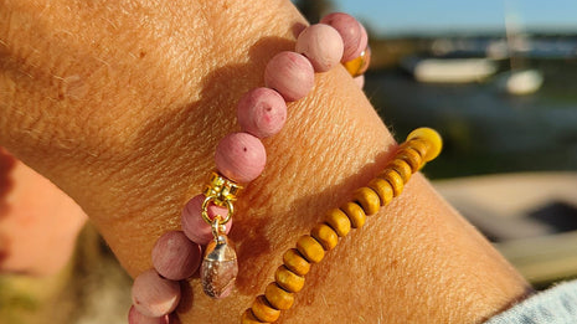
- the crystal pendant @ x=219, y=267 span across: 6 mm
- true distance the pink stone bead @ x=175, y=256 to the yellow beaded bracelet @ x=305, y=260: 24 mm
